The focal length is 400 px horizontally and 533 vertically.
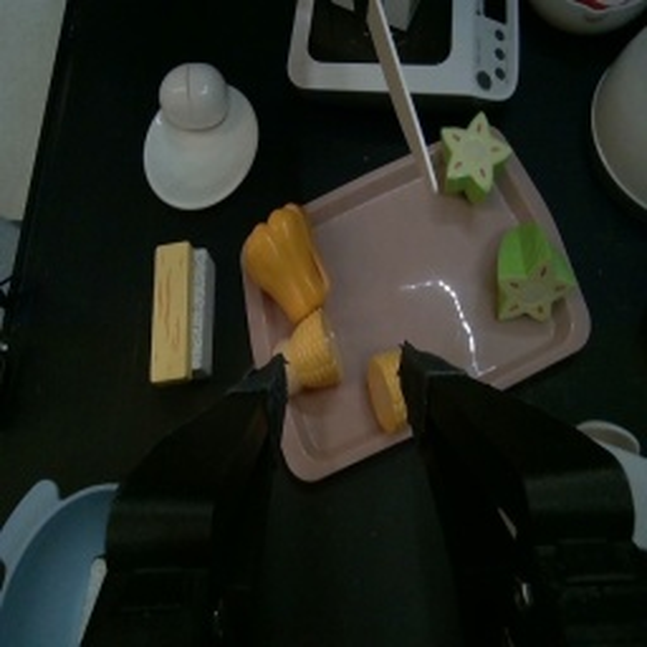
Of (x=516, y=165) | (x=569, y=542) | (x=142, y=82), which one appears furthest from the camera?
(x=142, y=82)

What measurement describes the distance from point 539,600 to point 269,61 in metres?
0.362

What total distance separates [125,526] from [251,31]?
0.370 meters

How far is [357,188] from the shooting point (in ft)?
0.981

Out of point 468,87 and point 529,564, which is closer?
point 529,564

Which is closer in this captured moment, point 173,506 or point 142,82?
point 173,506

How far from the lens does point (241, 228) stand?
1.021ft

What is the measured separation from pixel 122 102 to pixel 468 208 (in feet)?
1.011

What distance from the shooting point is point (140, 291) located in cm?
30.5

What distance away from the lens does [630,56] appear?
27.1cm

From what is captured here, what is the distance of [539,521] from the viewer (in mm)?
71

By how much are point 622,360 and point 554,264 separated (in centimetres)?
7.2

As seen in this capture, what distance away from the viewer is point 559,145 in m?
0.304

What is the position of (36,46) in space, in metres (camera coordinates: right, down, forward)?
(-0.312, -0.227, 0.428)

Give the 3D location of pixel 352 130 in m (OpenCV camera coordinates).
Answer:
(0.025, -0.121, 0.326)

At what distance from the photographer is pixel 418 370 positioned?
12.4 cm

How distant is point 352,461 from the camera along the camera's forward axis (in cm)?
24.8

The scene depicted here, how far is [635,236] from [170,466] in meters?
0.328

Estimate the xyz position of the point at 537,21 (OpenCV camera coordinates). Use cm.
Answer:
(18.2, -19.4, 33.4)

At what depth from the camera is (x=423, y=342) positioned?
0.272 meters

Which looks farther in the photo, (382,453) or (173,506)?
(382,453)

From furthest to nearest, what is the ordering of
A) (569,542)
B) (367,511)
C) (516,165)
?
(516,165) → (367,511) → (569,542)

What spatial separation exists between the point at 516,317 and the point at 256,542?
0.748 feet
